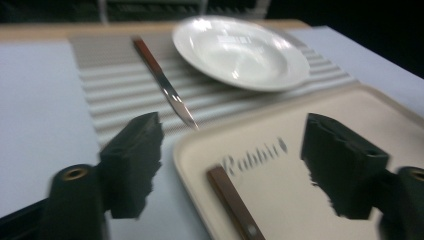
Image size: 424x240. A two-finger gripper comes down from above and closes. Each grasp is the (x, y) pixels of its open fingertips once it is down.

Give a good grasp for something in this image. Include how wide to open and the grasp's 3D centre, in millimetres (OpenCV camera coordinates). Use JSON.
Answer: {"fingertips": [[140, 63], [159, 61]], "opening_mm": 27, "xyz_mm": [-90, -84, 315]}

